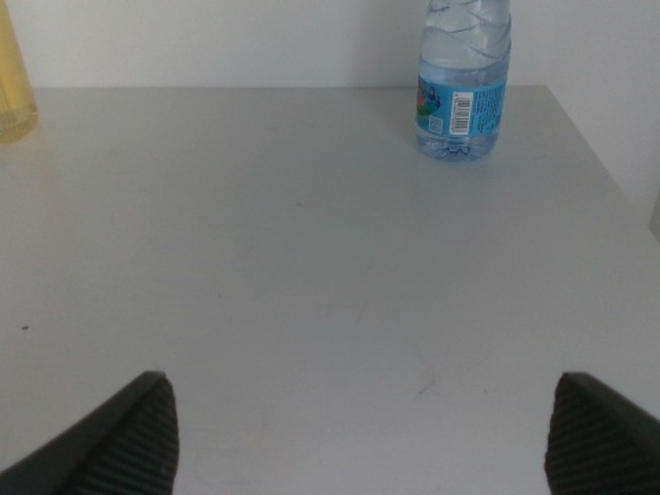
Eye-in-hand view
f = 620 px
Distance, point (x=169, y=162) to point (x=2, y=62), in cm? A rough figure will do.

roughly 15 cm

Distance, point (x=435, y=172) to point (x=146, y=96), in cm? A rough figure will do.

roughly 30 cm

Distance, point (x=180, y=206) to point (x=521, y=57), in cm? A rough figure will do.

roughly 35 cm

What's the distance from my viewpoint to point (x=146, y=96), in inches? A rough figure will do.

roughly 24 in

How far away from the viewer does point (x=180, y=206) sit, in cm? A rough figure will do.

roughly 44 cm

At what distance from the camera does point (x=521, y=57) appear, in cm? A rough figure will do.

roughly 58 cm

